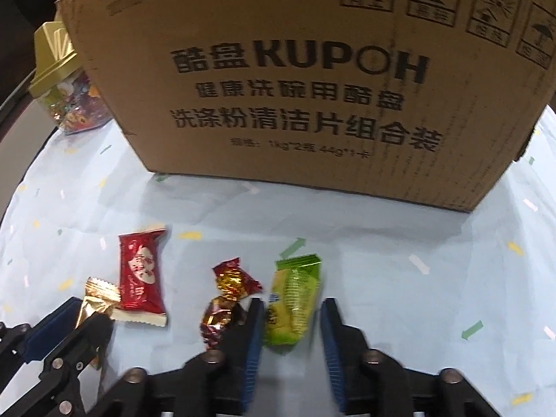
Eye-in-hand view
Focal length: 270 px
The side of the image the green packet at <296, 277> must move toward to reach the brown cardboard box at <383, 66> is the right.
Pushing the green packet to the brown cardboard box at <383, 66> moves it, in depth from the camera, closer
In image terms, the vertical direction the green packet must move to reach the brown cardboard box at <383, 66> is up.
